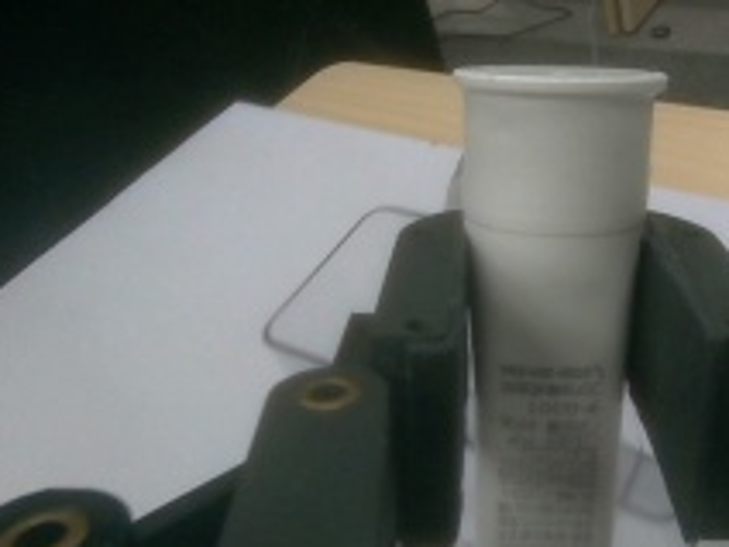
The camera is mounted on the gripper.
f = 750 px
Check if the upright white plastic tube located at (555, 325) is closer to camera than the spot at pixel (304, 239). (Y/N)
Y
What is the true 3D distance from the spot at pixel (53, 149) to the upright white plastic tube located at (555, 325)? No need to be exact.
125 centimetres
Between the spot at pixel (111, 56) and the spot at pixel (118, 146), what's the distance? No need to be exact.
14 centimetres
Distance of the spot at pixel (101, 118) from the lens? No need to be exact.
127 centimetres
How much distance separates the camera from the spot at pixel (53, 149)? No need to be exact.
122 centimetres
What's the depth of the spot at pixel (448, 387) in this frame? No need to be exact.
7 centimetres
